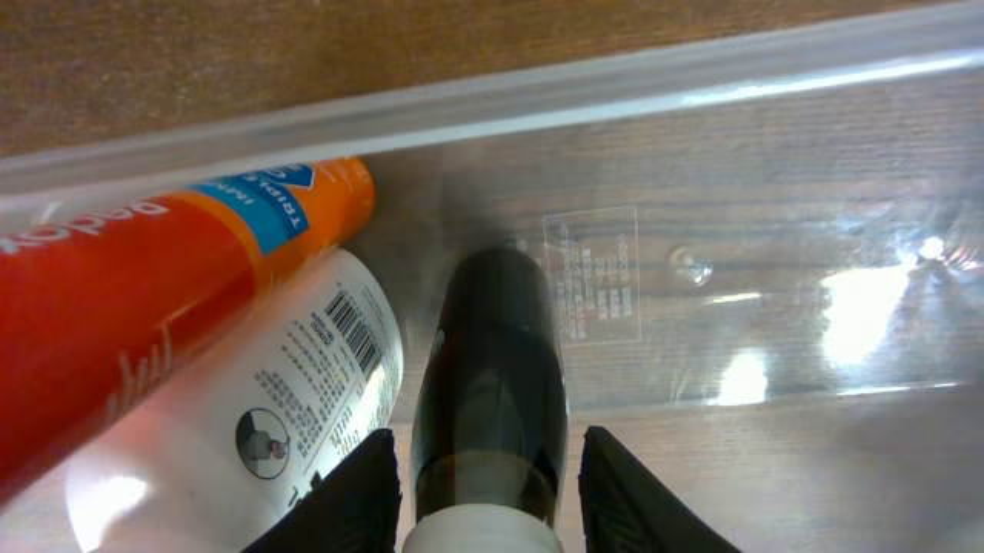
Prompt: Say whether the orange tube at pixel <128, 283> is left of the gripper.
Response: Yes

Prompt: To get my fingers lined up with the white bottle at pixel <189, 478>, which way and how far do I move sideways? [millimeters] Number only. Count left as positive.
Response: 49

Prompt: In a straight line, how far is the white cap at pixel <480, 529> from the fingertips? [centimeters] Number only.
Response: 3.2

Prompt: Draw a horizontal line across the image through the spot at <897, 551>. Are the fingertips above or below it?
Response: Above

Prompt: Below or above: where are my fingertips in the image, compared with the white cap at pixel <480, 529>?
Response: Above

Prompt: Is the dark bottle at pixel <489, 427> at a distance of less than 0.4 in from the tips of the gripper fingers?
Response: No

